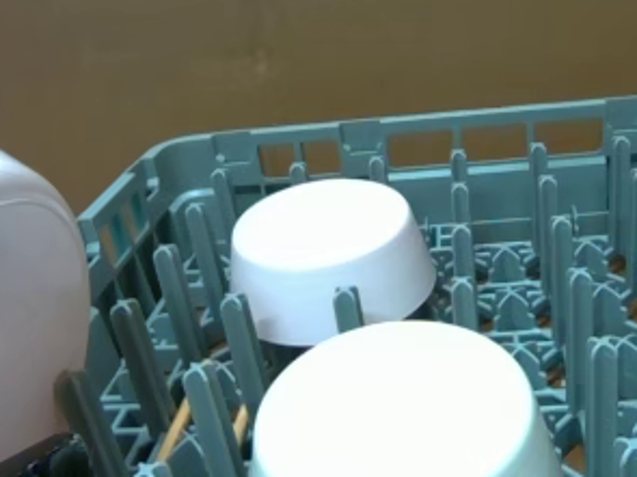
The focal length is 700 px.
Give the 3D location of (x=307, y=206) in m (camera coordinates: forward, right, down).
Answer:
(0.398, -0.005, -0.018)

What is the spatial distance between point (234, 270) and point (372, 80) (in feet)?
0.889

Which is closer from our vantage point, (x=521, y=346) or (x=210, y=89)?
(x=521, y=346)

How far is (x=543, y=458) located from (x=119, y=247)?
305 mm

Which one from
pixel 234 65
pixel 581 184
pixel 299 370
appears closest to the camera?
pixel 299 370

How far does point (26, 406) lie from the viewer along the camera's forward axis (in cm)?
27.3

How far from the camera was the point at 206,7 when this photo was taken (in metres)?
0.581

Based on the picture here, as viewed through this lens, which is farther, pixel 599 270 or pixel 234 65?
pixel 234 65

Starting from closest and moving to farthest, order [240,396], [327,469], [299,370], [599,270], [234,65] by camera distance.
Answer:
[327,469] < [299,370] < [240,396] < [599,270] < [234,65]

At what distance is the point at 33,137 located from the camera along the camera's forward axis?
0.654 meters

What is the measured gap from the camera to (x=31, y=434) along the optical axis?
28.1 centimetres

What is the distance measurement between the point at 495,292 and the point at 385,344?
18.3 cm

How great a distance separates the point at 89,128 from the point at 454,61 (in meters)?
0.322

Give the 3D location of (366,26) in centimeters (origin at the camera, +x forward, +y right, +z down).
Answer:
(56.8, 4.0, -17.3)

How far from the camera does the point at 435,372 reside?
0.816 feet

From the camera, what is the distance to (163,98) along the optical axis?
62.1cm

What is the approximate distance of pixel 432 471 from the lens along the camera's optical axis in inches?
8.28

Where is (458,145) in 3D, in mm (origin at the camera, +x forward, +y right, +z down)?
(486, 100, -66)

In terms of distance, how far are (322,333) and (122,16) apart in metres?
0.368

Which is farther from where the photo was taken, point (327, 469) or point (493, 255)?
point (493, 255)

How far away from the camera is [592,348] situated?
248 millimetres

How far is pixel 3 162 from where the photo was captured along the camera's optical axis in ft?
0.767

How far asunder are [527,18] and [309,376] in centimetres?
40.1
